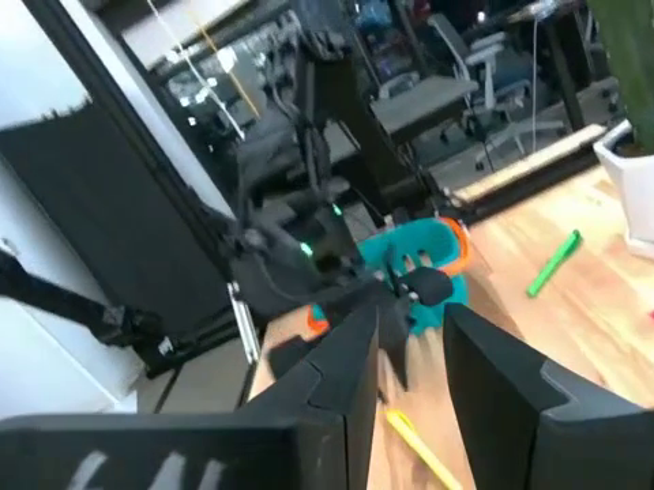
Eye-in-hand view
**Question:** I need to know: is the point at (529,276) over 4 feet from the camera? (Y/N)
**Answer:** N

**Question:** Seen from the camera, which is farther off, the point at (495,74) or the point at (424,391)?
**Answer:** point at (495,74)

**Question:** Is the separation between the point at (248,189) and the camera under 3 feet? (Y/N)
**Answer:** Y

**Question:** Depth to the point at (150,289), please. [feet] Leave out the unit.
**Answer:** 10.6

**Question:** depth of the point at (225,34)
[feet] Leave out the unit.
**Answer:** 11.5

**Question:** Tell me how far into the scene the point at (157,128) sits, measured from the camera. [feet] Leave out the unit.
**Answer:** 11.7

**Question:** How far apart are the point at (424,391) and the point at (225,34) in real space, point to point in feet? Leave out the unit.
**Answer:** 11.8

